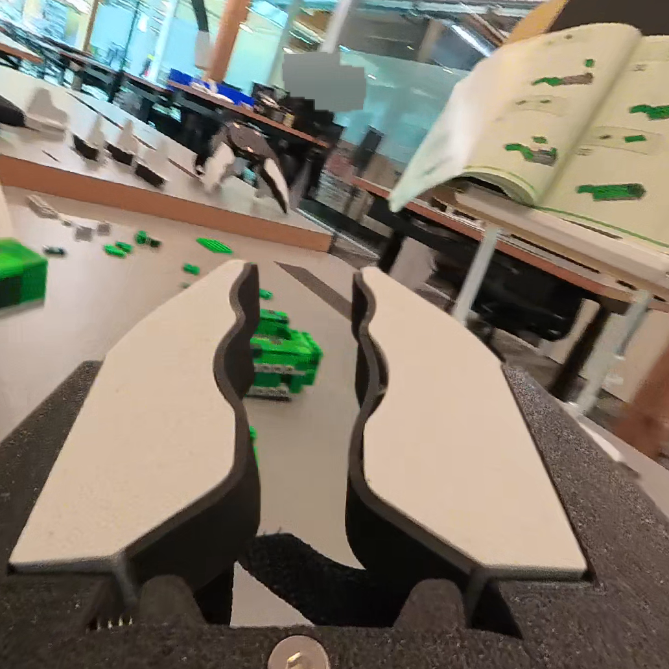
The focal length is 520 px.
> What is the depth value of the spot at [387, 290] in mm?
115 millimeters
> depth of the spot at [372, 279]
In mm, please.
119 millimeters
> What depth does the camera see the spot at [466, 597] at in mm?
66 millimeters
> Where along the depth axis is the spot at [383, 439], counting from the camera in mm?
80 millimeters
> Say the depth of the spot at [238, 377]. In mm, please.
101 millimeters
